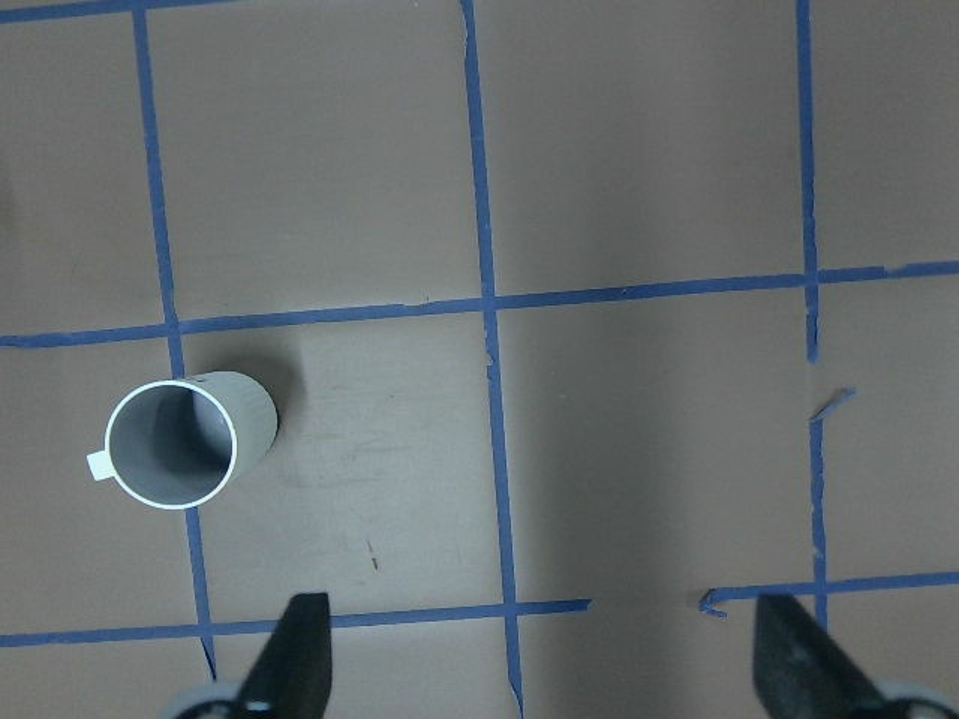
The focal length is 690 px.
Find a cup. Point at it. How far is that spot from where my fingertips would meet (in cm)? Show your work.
Where the fingertips would meet: at (537, 610), depth ≈ 16.0 cm
Cup: at (182, 435), depth ≈ 52.3 cm
Ahead = object depth - fingertip depth = 52.3 - 16.0 = 36.3 cm
Right of the fingertips ≈ -24.1 cm
Down from the fingertips ≈ -0.1 cm
Straight-line distance = √(ahead² + right² + down²) = √(36.3² + (-24.1)² + (-0.1)²) = 43.6 cm
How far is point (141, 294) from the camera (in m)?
0.524
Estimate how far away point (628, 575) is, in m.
0.538
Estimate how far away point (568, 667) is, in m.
0.545
